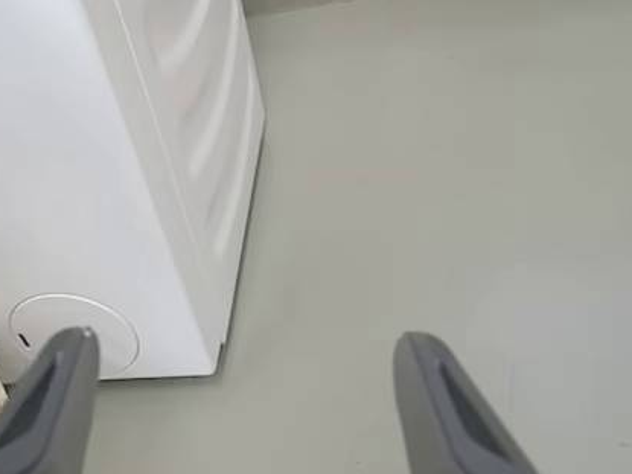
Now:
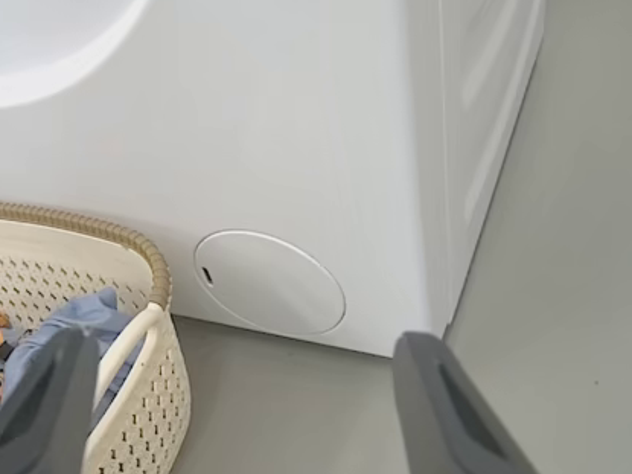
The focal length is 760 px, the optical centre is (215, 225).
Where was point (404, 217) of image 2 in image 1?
[157, 256]
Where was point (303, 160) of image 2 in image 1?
[76, 228]
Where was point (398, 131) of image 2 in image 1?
[136, 193]
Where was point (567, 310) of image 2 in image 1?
[304, 314]
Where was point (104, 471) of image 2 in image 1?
out of view
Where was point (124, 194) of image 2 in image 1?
out of view
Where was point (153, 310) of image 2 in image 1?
out of view
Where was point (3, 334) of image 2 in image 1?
out of view
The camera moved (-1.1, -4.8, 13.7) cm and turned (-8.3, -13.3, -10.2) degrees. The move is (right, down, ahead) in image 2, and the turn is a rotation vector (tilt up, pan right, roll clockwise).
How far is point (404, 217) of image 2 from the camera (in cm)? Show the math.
Match in image 1: (157, 256)
Lens distortion: small
Corrected for the turn = (157, 256) rotated by (8.3, 13.3, 10.2) degrees = (339, 150)
Disparity in y = 150 - 217 = -67 px
Pixels from centre = 150 - 225 = -75 px
Depth = (focal length · move down - pixels from centre · move ahead) / disparity = (760 · (-4.8) - (-75) · 13.7) / (-67) = (-3648 - (-1027.5)) / (-67) = -2620.5 / (-67) = 39.1 cm
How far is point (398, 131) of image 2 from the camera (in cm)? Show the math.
Match in image 1: (136, 193)
Lens distortion: small
Corrected for the turn = (136, 193) rotated by (8.3, 13.3, 10.2) degrees = (330, 83)
Disparity in x = 330 - 398 = -68 px
Pixels from centre = 330 - 215 = 115 px
Depth = (focal length · move right - pixels from centre · move ahead) / disparity = (760 · (-1.1) - 115 · 13.7) / (-68) = (-836 - 1575.5) / (-68) = -2411.5 / (-68) = 35.5 cm
